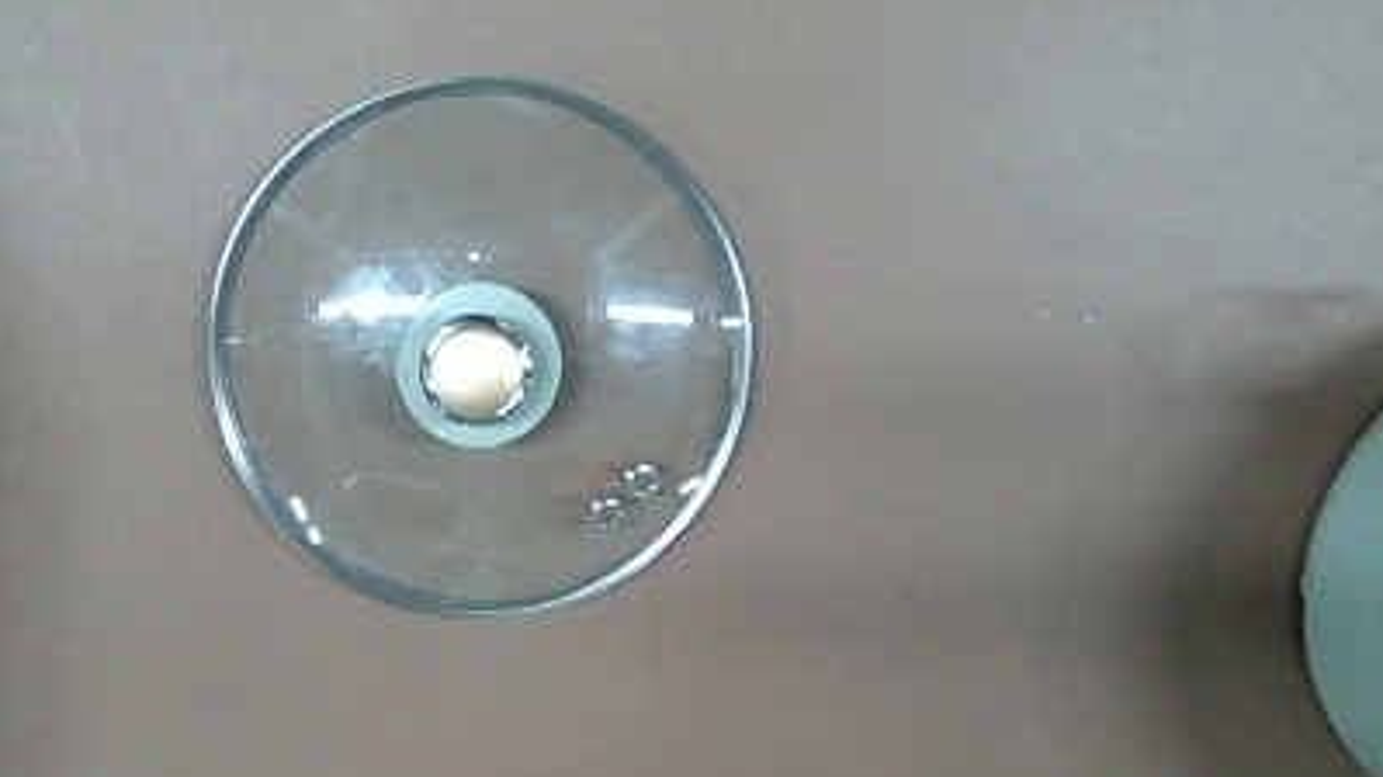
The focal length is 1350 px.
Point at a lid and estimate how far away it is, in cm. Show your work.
Position in the image: (483, 300)
Endpoints: (213, 345), (750, 345)
Apparent size = 750 - 213 = 537 px
Actual size ≈ 24.0 cm
Distance = focal length · actual size / apparent size = 1350 · 24.0 / 537 = 60.3 cm
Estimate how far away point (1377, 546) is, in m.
0.548
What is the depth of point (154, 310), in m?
0.603
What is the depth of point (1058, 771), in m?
0.636
